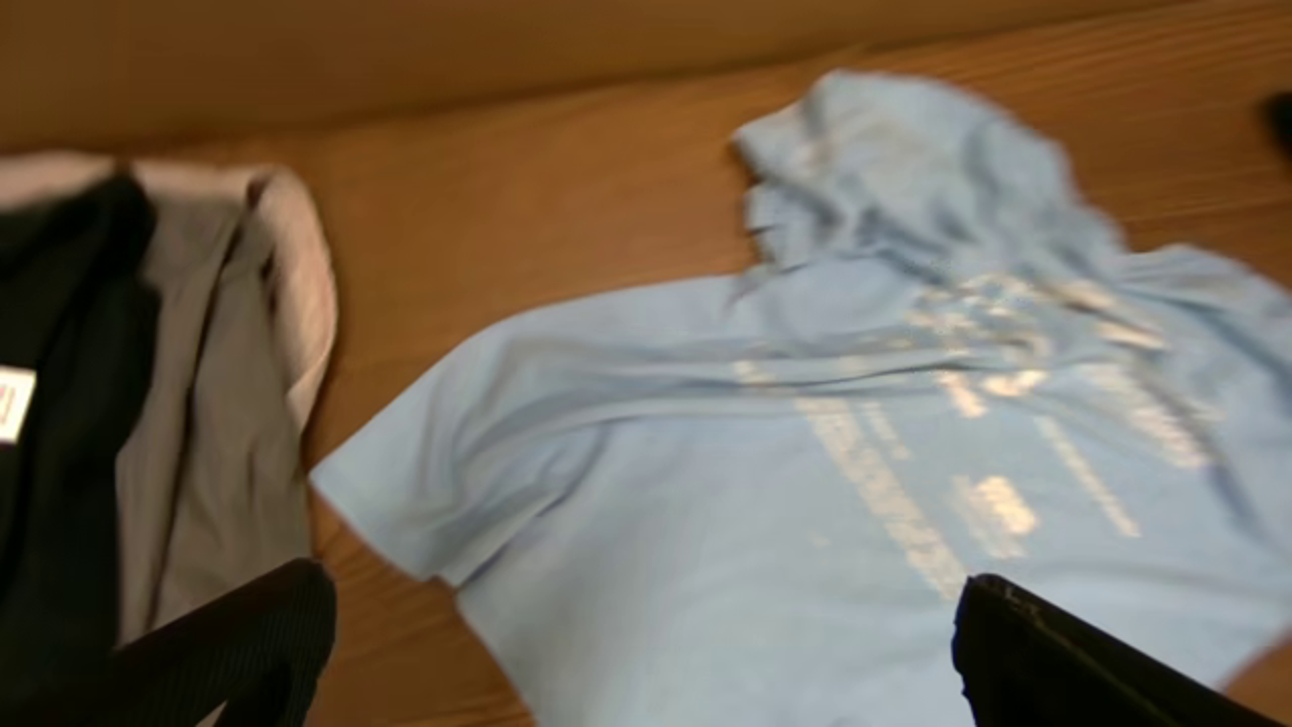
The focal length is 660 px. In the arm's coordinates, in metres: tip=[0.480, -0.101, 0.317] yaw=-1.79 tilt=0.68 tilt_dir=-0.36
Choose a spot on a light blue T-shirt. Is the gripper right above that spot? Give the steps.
Light blue T-shirt: pixel (707, 471)
Spot straight below the gripper: (584, 528)
Offset right in the image ≈ 0.077 m
Offset up in the image ≈ 0.036 m
Image right, in the arm's axes = (cos(yaw), sin(yaw)) = (cos(-1.79), sin(-1.79)) = (-0.217, -0.976)
Image up, in the arm's axes = (-sin(yaw), cos(yaw)) = (0.976, -0.217)
Move = offset right * image right + offset up * image up = 0.077 * (-0.217, -0.976) + 0.036 * (0.976, -0.217) = (0.018, -0.083) m
Target = tip + move = (0.480, -0.101) + (0.018, -0.083) = (0.498, -0.184) m
Distance to move = sqrt(0.018^2 + (-0.083)^2) = 0.085 m
Lined up (within 0.02 m)? 0.085 >= 0.02, so no
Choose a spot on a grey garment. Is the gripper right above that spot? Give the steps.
Grey garment: pixel (208, 461)
Spot straight below the gripper: (584, 528)
Offset right in the image ≈ -0.183 m
Offset up in the image ≈ 0.031 m
Image right, in the arm's axes = (cos(yaw), sin(yaw)) = (cos(-1.79), sin(-1.79)) = (-0.217, -0.976)
Image up, in the arm's axes = (-sin(yaw), cos(yaw)) = (0.976, -0.217)
Move = offset right * image right + offset up * image up = -0.183 * (-0.217, -0.976) + 0.031 * (0.976, -0.217) = (0.070, 0.172) m
Target = tip + move = (0.480, -0.101) + (0.070, 0.172) = (0.550, 0.071) m
Distance to move = sqrt(0.070^2 + 0.172^2) = 0.186 m
Lined up (within 0.02 m)? 0.186 >= 0.02, so no
